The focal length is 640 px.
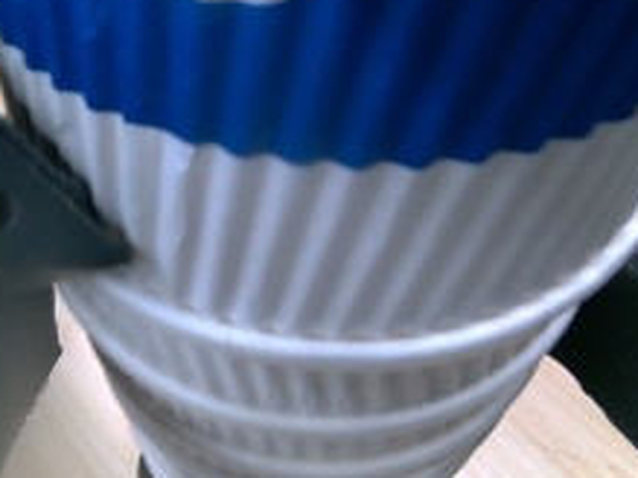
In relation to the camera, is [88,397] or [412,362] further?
[88,397]

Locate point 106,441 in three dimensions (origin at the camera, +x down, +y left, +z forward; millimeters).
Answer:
(103, 109, 317)

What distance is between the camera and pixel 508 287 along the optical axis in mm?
64

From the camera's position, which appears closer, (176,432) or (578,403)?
(176,432)

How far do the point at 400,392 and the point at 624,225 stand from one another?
0.028 meters

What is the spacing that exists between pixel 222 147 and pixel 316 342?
24 millimetres

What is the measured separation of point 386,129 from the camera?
0.154 feet

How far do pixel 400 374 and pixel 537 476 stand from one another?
293mm

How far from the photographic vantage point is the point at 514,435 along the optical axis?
33.6 cm

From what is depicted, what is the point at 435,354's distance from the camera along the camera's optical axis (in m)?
0.065

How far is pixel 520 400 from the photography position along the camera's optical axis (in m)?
0.348

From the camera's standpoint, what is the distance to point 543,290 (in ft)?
0.220

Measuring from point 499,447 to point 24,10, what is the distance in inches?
12.99

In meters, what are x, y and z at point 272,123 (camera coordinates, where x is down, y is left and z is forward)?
(-0.008, 0.003, 0.046)

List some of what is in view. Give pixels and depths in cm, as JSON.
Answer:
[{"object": "blue cup", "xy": [359, 13], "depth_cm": 4.1}]

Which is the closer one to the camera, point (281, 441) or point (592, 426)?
point (281, 441)

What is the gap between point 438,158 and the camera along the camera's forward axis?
5.0cm

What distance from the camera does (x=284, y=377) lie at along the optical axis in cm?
6.5
